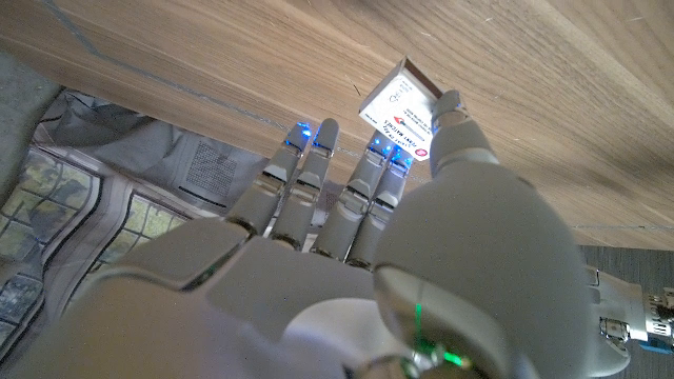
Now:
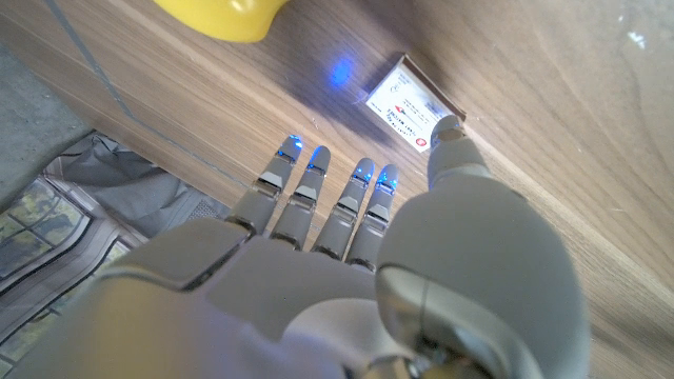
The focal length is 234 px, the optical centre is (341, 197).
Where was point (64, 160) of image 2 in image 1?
[48, 126]
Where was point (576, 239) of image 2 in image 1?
[588, 72]
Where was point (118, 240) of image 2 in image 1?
[135, 193]
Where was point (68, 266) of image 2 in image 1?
[99, 225]
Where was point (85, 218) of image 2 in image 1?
[95, 179]
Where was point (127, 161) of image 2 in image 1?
[111, 116]
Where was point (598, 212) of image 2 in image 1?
[616, 27]
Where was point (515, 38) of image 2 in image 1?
out of view
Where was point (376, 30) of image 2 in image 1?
out of view
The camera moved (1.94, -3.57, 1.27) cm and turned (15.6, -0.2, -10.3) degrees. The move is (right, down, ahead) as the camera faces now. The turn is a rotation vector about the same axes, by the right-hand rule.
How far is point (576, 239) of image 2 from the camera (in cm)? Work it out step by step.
Same point in image 1: (588, 72)
Lens distortion: small, but non-square pixels can throw off triangulation
Estimated depth ≈ 20.0 cm
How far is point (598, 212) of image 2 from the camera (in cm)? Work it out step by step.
Same point in image 1: (616, 27)
Lens distortion: small, but non-square pixels can throw off triangulation
Estimated depth ≈ 16.9 cm
